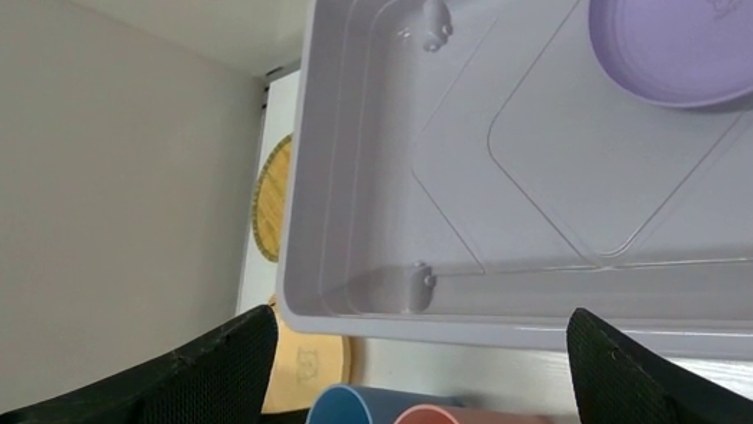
Between saying the bin @ column 545, row 164 is on the photo's right and saying it is on the photo's left, which is the mistake, the first or the second? Answer in JSON.
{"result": "the second"}
Left or right: which direction should I push the bin @ column 545, row 164 to close its gap with the photo's centre line? Answer in JSON.
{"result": "left"}
